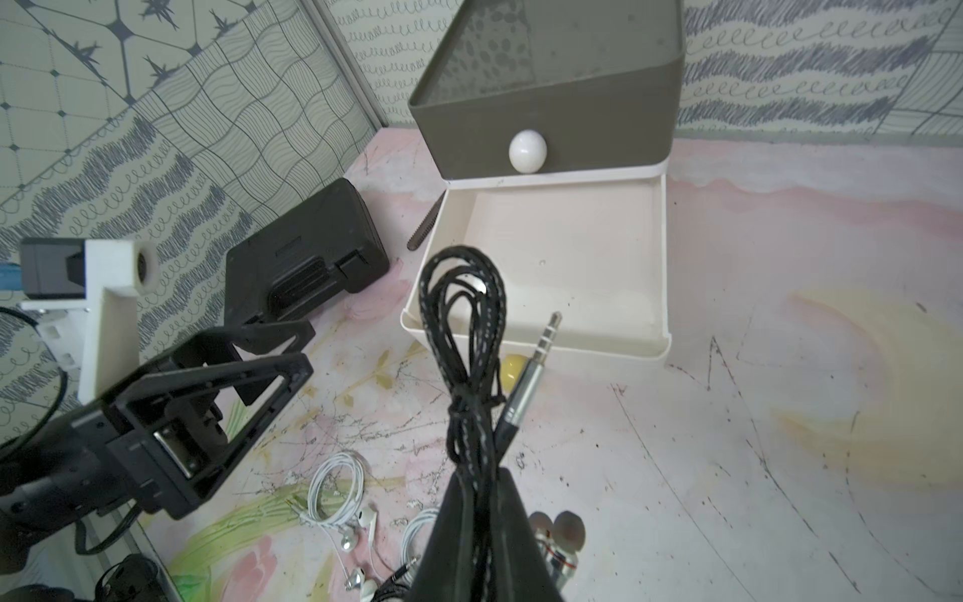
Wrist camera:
### Confirm or deny: the round white knob at pixel 526,149 is wider than 0.66 in. Answer yes or no.
Yes.

